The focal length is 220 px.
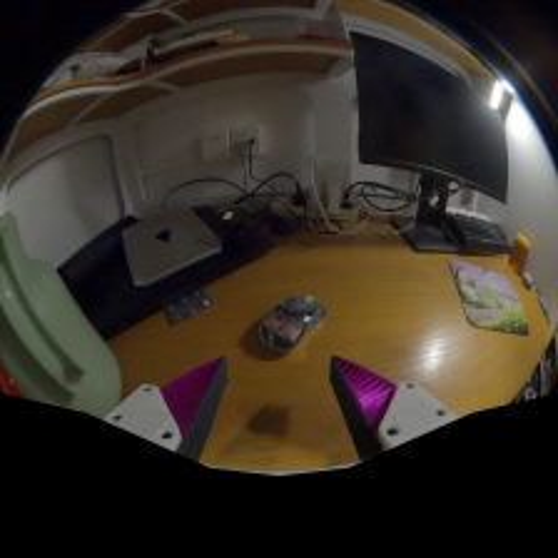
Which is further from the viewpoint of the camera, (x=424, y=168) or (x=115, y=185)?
(x=115, y=185)

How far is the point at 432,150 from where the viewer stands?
0.996 ft

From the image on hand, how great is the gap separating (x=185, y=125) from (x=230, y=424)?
0.719 meters

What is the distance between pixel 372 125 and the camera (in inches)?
11.69

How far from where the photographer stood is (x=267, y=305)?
0.325 m

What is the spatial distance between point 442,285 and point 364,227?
25.5 cm

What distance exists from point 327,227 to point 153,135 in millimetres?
616

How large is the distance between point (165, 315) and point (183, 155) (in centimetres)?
51.0

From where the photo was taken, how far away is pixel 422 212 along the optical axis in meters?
0.493

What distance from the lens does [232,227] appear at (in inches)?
15.20

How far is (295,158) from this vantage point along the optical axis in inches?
22.38

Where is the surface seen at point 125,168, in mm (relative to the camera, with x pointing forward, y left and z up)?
(511, 509, 365)

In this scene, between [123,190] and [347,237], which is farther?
[123,190]

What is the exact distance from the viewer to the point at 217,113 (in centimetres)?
47.4

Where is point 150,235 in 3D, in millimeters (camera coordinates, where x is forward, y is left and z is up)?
(410, 281, 94)

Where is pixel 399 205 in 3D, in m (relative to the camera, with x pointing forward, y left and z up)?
(0.618, -0.401, 0.242)

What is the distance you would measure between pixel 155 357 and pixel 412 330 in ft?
1.194

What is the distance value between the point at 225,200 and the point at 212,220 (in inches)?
6.94

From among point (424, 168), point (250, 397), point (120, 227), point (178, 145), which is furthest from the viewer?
point (178, 145)

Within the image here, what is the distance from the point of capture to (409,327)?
0.272 meters

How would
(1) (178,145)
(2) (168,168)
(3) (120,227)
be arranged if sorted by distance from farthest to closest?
(2) (168,168) > (1) (178,145) > (3) (120,227)

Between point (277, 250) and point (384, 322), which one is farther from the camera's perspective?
point (277, 250)

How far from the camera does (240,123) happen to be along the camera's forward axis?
19.65 inches
